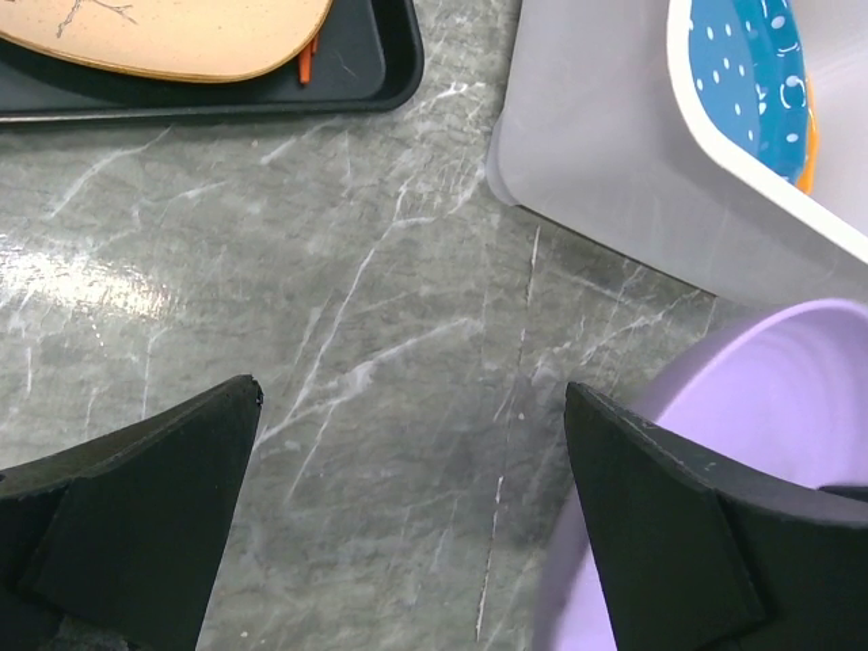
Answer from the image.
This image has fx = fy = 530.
> From the wrist camera view, how far is the small blue bowl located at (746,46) from the fingertips? Tell me briefly.
Estimated at 0.395 m.
> Tell me how much farther the gripper must advance to line up with the dark plate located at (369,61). Answer in a sentence.
It's 0.248 m.
> how much to nudge the hand left or right for the dark plate
Tell me briefly.
Estimate: 0.036 m to the left.
